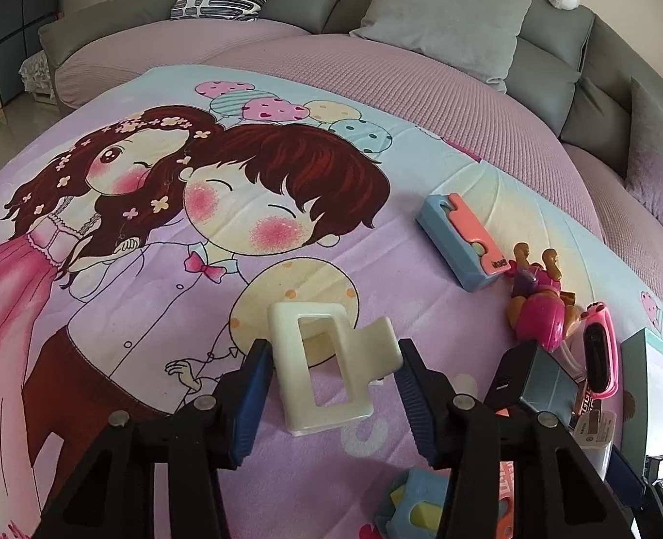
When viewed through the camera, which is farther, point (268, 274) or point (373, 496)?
point (268, 274)

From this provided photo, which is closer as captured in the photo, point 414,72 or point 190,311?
point 190,311

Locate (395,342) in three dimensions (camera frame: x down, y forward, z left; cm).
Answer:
(2.8, 10.9, -2.4)

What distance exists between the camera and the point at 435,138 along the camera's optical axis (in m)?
0.28

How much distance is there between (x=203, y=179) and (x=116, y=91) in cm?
26.6

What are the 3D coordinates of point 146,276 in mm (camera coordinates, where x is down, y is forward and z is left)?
(4, 142, 103)

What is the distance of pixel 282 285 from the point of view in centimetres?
15.5

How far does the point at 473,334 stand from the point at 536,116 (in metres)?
0.81

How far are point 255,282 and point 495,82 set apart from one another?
736mm

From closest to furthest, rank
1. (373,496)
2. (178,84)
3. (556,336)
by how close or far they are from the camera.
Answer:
1. (373,496)
2. (556,336)
3. (178,84)

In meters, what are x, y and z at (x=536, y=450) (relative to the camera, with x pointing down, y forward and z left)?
(0.047, 0.053, -0.054)

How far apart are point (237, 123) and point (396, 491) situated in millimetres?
274

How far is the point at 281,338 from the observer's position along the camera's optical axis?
0.364 feet

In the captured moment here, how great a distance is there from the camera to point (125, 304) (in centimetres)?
13.0

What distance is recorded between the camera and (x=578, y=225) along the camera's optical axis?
0.27 metres

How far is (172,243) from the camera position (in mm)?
157

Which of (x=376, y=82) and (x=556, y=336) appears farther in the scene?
(x=376, y=82)

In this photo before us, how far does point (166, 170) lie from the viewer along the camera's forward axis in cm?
18.1

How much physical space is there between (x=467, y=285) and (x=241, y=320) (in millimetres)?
132

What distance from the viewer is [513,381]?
4.91 inches

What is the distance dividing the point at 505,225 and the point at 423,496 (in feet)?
0.69

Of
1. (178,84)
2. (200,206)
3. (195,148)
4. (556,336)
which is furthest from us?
(178,84)

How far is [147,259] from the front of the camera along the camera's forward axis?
0.15 meters
